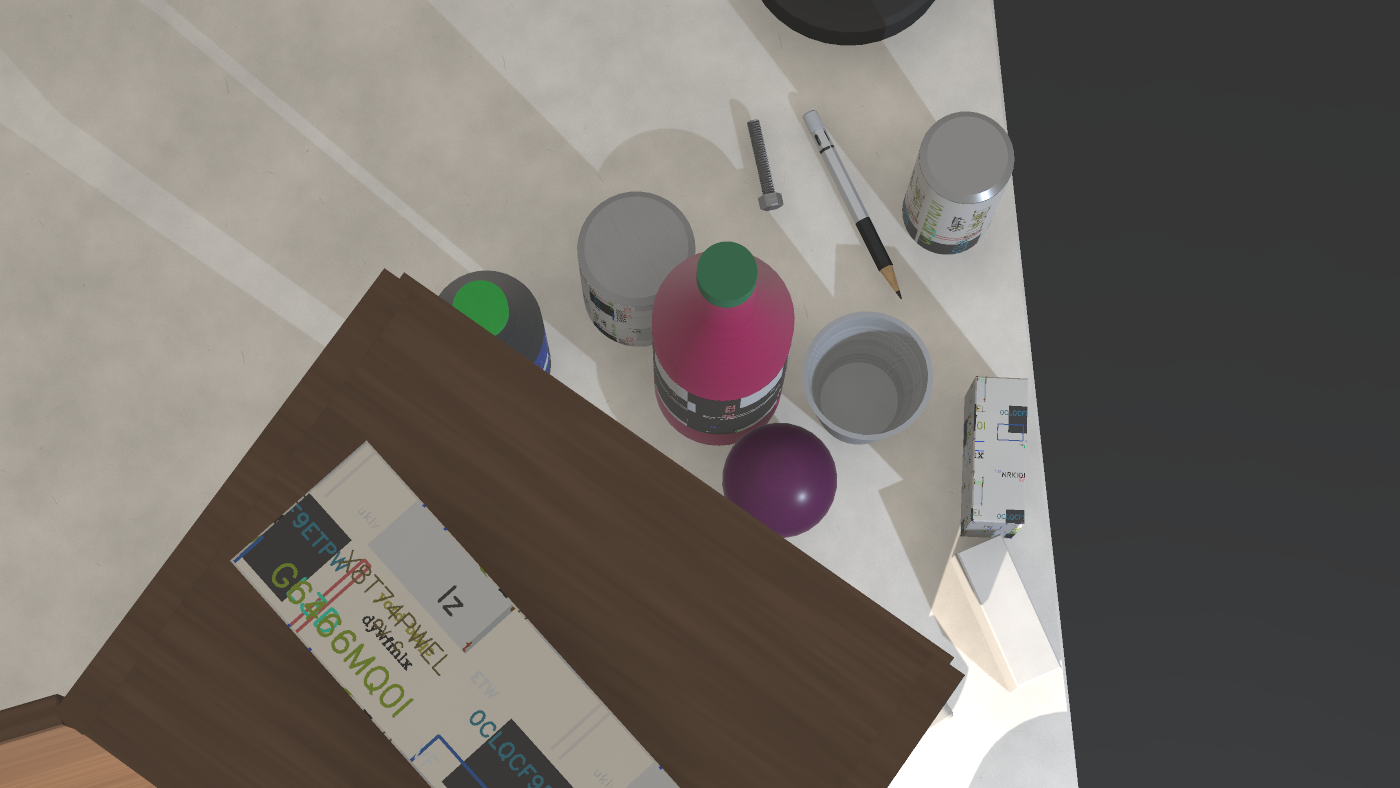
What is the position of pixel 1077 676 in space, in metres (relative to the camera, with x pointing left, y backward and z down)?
(-0.322, -2.509, 0.241)

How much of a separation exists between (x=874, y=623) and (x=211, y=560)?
0.919 feet

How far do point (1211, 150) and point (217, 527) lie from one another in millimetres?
1526

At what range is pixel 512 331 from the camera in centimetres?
161.4

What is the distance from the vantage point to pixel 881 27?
1756 mm

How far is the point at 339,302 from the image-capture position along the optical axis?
5.759 ft

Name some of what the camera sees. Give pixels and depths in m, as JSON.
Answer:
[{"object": "block", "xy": [1005, 613], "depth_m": 1.686}, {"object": "bottle", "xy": [721, 344], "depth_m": 1.525}]

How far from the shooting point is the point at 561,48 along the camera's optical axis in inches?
70.26

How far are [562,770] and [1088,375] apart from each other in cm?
160.4

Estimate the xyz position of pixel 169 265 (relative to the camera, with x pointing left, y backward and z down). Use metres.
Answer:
(0.317, -1.759, -0.077)

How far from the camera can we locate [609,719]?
100.9 cm

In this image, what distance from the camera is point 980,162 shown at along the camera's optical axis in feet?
5.37

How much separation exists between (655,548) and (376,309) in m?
0.16

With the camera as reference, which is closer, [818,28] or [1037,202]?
[818,28]

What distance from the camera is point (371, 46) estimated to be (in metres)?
1.78

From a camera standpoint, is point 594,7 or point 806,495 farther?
point 594,7

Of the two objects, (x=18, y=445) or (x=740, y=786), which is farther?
(x=18, y=445)

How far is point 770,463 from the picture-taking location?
1.67 meters
